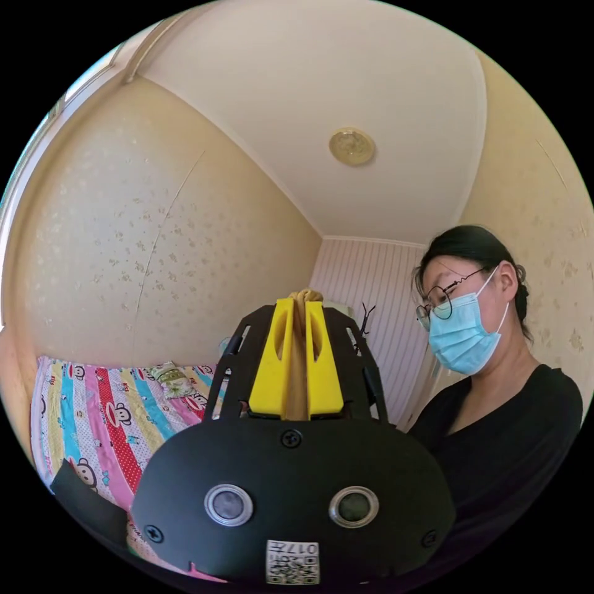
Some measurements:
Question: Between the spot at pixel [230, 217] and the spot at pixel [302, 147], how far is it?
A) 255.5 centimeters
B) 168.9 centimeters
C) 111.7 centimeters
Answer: C

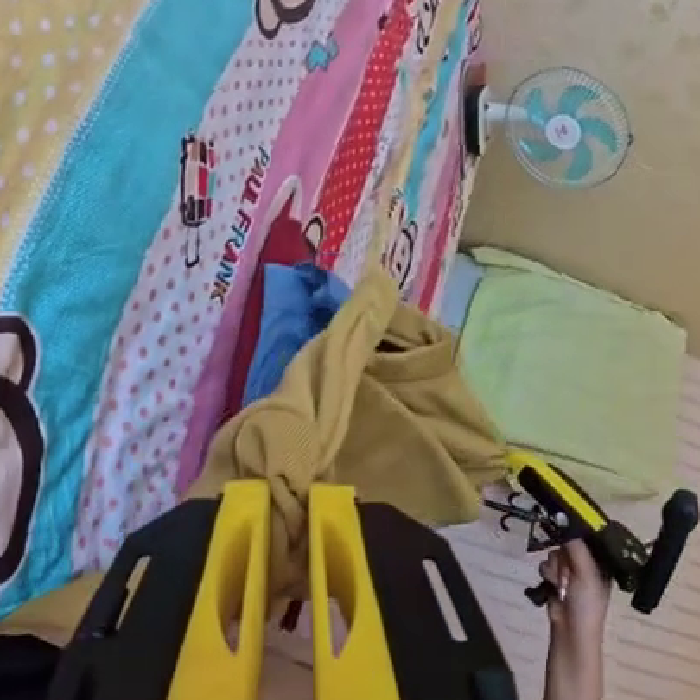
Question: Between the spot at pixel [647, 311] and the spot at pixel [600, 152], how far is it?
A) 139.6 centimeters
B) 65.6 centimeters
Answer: A

